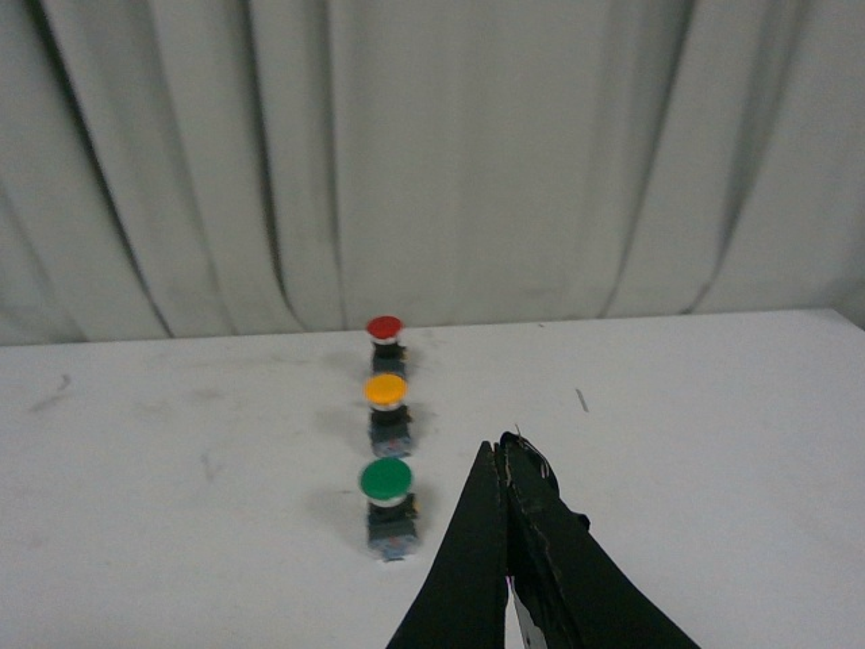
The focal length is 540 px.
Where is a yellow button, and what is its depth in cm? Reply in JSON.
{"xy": [385, 388], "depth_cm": 46.5}
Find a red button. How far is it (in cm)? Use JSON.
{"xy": [383, 327], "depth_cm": 55.6}
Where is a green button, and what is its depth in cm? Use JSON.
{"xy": [385, 480], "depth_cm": 37.4}
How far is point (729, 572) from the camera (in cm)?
39.1
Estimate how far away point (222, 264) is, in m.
0.610
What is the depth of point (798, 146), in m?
0.547
